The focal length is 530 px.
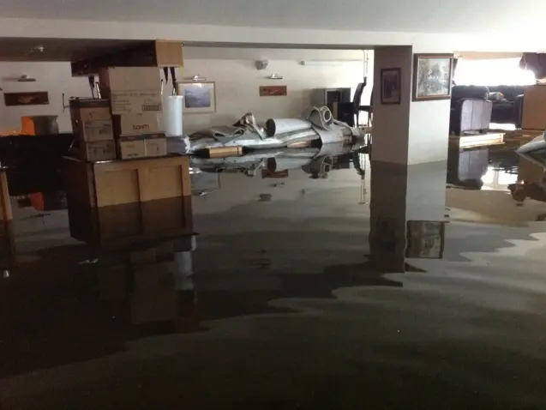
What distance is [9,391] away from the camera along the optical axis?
2173mm

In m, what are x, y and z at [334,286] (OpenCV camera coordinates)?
(0.37, 0.49, 3.22)

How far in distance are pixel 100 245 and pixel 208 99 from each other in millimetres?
8212

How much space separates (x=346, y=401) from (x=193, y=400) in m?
0.60

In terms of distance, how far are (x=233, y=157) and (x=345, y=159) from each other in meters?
1.92

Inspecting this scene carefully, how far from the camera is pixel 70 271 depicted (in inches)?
141

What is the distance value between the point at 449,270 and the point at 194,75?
30.4 feet

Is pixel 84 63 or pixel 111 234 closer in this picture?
pixel 111 234

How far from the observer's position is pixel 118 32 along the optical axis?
524 centimetres

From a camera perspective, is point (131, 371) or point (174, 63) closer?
point (131, 371)

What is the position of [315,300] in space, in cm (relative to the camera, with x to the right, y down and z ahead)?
(24, 54, 302)

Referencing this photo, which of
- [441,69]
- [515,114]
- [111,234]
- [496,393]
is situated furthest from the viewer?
[515,114]

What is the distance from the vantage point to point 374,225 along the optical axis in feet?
14.9

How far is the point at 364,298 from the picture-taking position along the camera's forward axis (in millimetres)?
3037

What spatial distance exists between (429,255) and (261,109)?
9.32m

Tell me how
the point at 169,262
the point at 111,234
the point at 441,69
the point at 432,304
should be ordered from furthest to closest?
the point at 441,69 → the point at 111,234 → the point at 169,262 → the point at 432,304

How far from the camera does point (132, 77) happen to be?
4.99m

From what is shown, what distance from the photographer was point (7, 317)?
288cm

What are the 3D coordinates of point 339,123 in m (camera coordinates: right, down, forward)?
(1.37, -1.65, 10.87)

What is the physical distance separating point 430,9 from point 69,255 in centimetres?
486

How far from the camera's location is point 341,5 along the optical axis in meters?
5.69

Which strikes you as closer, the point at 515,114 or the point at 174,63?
the point at 174,63

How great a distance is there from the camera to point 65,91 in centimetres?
1046
